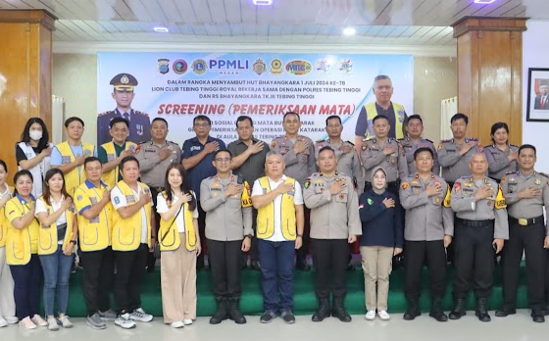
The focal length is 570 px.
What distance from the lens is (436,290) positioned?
4737 mm

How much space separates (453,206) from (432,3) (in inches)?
78.8

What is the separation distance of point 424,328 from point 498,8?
3.21 m

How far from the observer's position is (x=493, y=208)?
469 centimetres

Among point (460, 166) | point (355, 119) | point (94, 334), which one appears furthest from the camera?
point (355, 119)

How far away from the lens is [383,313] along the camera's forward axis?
469 cm

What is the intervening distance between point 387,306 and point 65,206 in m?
2.77

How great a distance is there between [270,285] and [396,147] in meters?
1.74

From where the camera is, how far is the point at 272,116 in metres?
7.47

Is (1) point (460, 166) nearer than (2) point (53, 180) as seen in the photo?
No

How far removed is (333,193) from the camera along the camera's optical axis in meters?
4.61

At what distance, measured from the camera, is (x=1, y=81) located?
5.83 m

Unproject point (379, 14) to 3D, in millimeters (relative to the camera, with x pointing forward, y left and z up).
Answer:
(5759, -1076, 1596)

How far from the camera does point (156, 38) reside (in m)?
7.56

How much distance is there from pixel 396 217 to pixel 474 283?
89cm

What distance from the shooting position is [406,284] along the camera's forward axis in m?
4.75

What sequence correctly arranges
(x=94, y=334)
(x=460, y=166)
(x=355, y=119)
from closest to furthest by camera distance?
(x=94, y=334), (x=460, y=166), (x=355, y=119)

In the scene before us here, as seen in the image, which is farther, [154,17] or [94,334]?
[154,17]

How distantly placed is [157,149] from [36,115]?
4.86 ft

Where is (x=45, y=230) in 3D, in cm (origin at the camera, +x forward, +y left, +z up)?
(439, 175, -46)

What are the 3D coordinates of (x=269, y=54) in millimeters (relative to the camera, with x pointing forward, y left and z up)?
(7484, 71, 1534)

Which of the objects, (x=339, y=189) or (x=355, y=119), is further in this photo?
(x=355, y=119)

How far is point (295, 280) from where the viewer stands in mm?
5133
